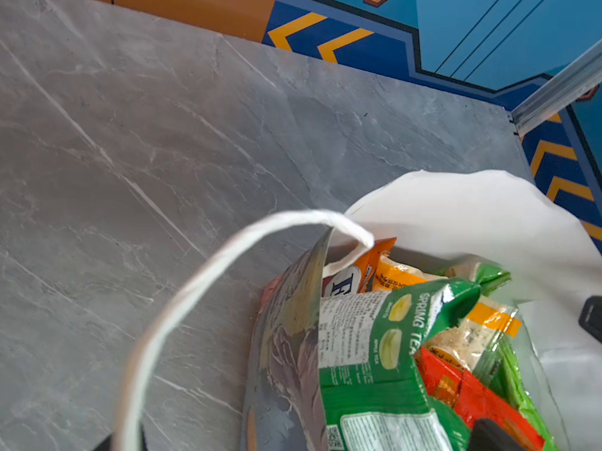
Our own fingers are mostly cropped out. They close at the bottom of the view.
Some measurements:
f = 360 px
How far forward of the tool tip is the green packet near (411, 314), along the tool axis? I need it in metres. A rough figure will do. 0.06 m
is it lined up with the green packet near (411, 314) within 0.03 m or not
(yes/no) no
